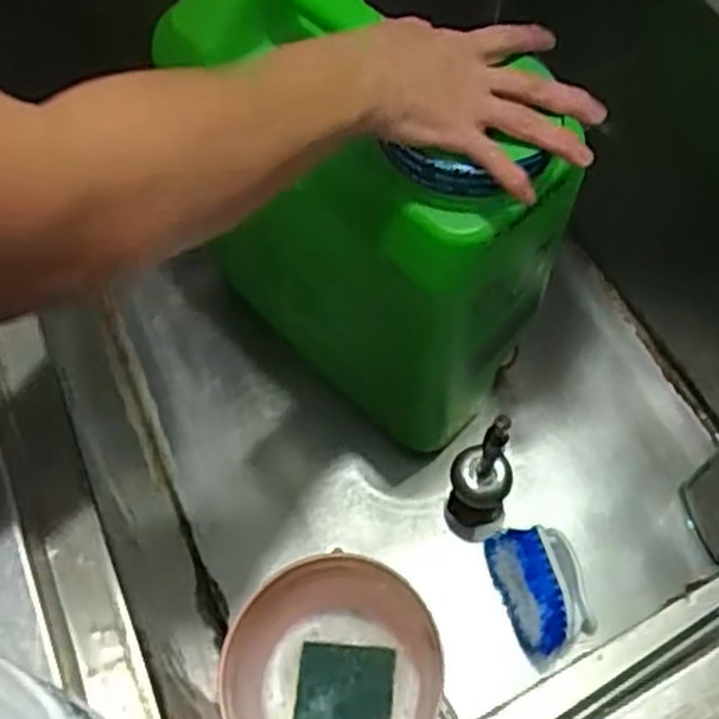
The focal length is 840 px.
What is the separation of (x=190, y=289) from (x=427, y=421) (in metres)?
0.348

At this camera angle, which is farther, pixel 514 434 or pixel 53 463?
pixel 514 434

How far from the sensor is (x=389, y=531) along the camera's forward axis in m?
0.852

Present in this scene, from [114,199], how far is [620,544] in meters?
0.660

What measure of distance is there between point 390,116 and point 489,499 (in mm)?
407

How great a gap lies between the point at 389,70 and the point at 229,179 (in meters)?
0.171

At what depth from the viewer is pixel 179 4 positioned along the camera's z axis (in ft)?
2.082

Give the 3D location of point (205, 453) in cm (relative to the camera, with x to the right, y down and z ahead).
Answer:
(-15.8, 9.6, 90.7)

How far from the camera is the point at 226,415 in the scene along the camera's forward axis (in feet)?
2.991

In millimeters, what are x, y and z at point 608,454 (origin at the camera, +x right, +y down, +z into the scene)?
(259, 100, 874)

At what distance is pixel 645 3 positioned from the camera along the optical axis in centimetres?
80.0

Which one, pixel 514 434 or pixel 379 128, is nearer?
pixel 379 128

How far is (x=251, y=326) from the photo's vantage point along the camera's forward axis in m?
0.945

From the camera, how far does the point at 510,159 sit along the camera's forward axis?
1.645 ft

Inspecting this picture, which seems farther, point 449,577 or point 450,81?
point 449,577

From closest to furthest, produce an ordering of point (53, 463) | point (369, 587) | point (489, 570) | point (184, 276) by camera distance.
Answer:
point (53, 463), point (369, 587), point (489, 570), point (184, 276)

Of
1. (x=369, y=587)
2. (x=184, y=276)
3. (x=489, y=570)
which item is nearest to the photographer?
(x=369, y=587)

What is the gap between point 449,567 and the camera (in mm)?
838

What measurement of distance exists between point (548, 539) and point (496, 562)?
5.4 cm

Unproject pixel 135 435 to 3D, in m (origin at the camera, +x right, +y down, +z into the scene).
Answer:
(-0.233, 0.078, 0.922)

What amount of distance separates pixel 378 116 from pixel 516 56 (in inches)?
5.13

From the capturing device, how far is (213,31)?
0.654 m

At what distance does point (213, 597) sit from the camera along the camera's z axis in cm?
82.4
